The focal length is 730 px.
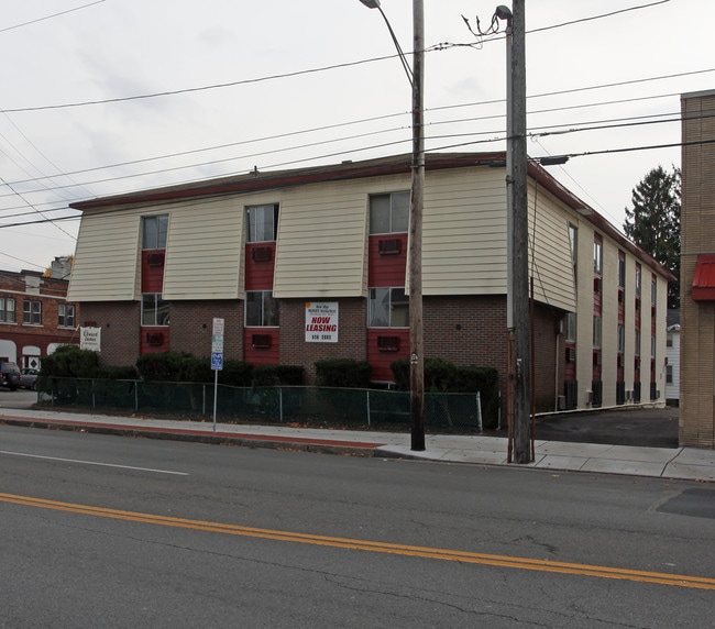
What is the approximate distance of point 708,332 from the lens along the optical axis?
1560cm

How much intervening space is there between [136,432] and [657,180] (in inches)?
2348

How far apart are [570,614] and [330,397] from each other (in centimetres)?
1518

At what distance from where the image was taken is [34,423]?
20828 millimetres

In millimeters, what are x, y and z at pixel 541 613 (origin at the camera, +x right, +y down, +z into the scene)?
(1290, 2092, 5082)

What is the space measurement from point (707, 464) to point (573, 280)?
11.6m

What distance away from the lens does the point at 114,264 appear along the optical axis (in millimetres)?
27031

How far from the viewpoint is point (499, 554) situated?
22.0ft

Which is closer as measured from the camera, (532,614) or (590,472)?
(532,614)

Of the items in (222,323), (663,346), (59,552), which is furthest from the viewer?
(663,346)

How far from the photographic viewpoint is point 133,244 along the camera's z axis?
26672 mm

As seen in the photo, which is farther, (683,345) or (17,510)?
(683,345)

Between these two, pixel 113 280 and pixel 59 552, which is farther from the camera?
pixel 113 280

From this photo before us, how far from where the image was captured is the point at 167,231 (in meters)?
26.0

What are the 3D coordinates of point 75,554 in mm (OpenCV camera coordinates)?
(-2506, 2135, 6445)

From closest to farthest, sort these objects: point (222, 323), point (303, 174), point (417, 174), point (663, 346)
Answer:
point (417, 174) < point (222, 323) < point (303, 174) < point (663, 346)

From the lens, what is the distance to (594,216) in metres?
25.7

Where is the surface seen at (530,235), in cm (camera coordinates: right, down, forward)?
(495, -225, 2073)

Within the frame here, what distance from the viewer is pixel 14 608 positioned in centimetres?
506

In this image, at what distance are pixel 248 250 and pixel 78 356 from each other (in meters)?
7.75

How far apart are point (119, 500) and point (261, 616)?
4.66 metres

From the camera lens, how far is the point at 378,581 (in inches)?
228

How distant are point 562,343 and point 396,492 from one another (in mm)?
15607
